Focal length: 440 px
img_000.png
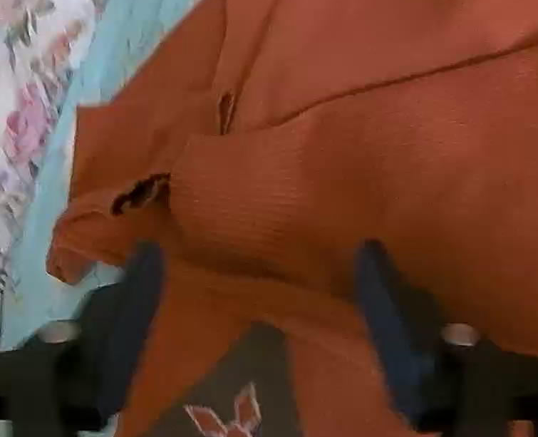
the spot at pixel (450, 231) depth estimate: 126 millimetres
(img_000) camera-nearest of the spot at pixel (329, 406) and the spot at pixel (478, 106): The spot at pixel (478, 106)
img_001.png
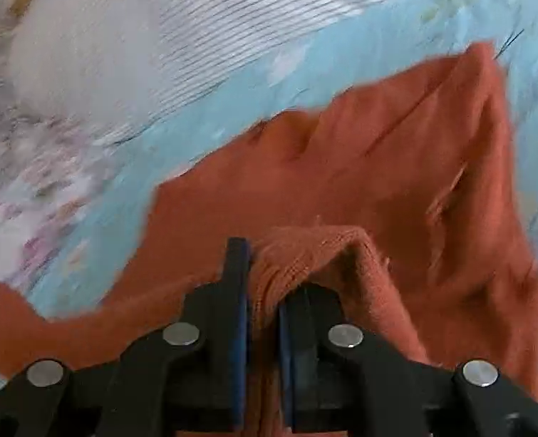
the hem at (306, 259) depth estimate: 100 millimetres
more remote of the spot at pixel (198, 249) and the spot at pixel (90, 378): The spot at pixel (198, 249)
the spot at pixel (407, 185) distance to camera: 314 millimetres
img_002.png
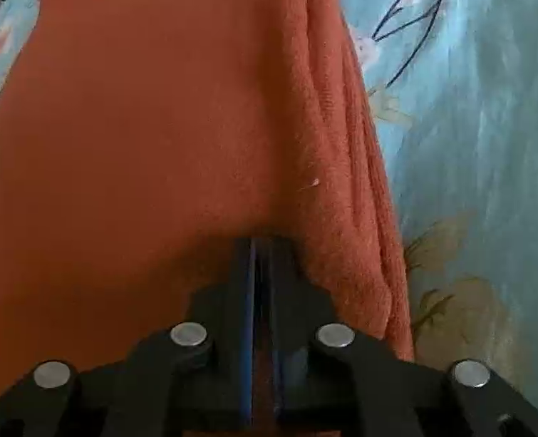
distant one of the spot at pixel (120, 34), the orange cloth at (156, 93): The spot at pixel (120, 34)
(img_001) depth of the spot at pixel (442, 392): 73 millimetres
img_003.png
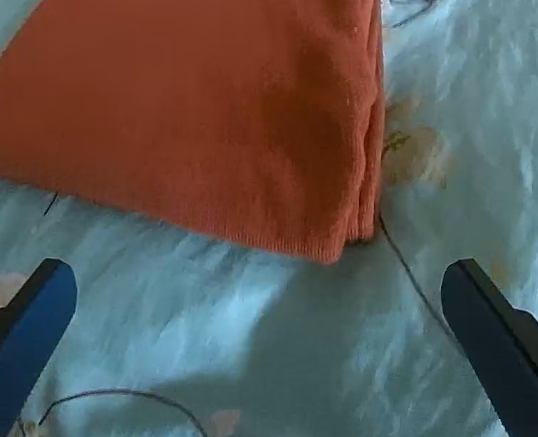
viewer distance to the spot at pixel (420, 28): 231 millimetres
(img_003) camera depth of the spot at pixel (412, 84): 211 millimetres
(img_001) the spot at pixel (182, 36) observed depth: 614 millimetres
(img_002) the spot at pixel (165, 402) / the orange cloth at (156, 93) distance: 123 millimetres
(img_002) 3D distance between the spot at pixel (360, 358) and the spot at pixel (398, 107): 102 millimetres
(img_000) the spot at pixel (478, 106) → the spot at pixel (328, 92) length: 63 millimetres
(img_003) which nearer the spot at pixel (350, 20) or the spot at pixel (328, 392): The spot at pixel (328, 392)
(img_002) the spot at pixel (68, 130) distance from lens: 175 millimetres
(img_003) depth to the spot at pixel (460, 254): 150 millimetres
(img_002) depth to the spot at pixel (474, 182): 122 millimetres
